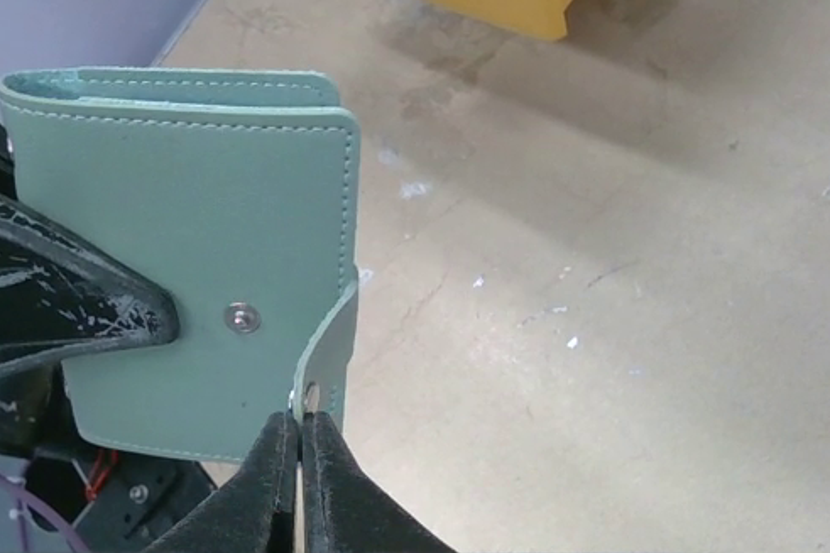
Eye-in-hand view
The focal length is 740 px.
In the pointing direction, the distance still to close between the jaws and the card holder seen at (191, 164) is 5 cm.
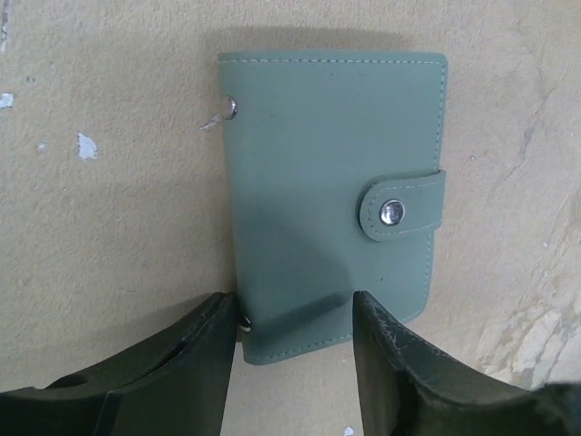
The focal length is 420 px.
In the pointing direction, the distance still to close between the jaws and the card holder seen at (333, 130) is 3 cm.
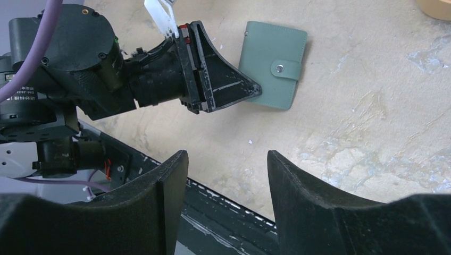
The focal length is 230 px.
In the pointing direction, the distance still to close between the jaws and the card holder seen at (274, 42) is 20 cm.
